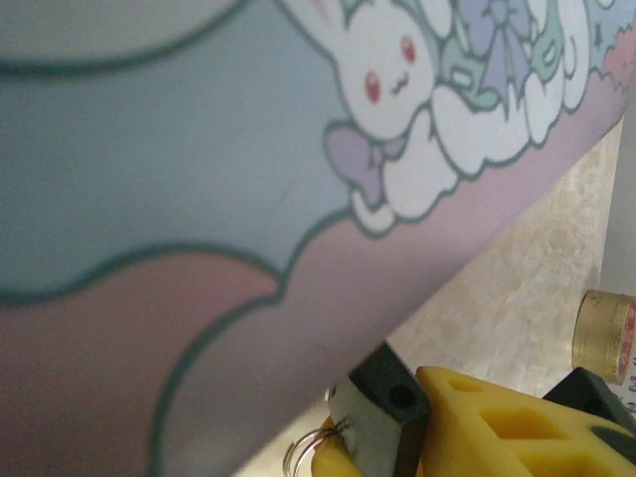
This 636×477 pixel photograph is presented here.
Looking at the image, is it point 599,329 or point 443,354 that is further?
point 599,329

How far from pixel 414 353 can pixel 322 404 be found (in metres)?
0.063

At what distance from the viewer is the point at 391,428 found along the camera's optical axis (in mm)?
77

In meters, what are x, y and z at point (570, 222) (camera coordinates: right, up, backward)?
(0.239, 0.018, -0.356)

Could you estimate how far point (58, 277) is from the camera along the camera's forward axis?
4.0cm

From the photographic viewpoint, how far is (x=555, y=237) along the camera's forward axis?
0.326m

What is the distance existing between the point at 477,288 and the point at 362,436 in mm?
166

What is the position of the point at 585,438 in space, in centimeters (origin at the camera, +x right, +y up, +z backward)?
(4.3, -3.1, -6.0)

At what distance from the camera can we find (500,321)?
261 mm

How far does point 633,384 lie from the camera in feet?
1.609

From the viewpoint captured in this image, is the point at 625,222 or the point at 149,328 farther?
the point at 625,222

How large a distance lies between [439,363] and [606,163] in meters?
0.382

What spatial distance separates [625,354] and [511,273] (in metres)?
0.250

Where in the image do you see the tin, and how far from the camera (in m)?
(602, 340), 0.396 m

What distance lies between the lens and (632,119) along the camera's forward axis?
20.61 inches

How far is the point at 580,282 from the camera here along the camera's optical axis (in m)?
0.408

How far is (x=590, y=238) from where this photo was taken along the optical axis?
42.0 cm

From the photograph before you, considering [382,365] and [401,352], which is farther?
[401,352]
